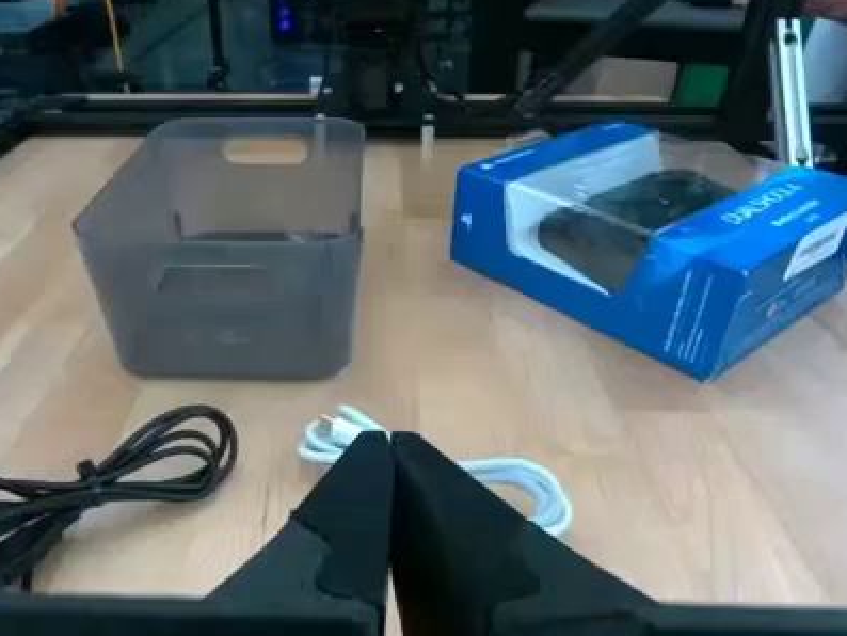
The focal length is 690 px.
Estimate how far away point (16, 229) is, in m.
0.527
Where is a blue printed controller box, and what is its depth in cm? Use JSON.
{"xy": [670, 231], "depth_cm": 35.9}
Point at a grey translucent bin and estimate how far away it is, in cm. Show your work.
Position in the image: (220, 252)
Opposite edges: (79, 245), (361, 250)
Apparent size = √((361 - 79)² + (250 - 245)²) = 282 px
True size ≈ 13.1 cm
Depth = focal length · true size / apparent size = 690 · 13.1 / 282 = 32.1 cm
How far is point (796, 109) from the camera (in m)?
0.619
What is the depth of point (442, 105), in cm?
71.5
